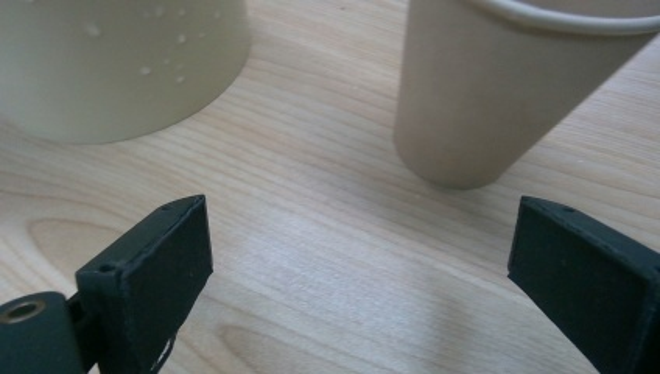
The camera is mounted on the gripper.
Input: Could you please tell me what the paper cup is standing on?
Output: A light wood-grain surface
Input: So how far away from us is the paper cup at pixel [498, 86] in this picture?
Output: Depth: 9.0cm.
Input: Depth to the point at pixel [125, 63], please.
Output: I'd estimate 12.4cm.
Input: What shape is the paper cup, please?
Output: It is round and tapers towards its base.
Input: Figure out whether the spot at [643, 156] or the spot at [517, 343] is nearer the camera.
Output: The spot at [517, 343] sits closer.
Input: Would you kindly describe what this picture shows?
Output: A paper cup and a pale rounded container with droplets on its side stand on a light wood-grain surface, with two dark gripper fingers in the foreground.
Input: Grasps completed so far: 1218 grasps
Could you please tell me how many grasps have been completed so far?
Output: 1218 grasps
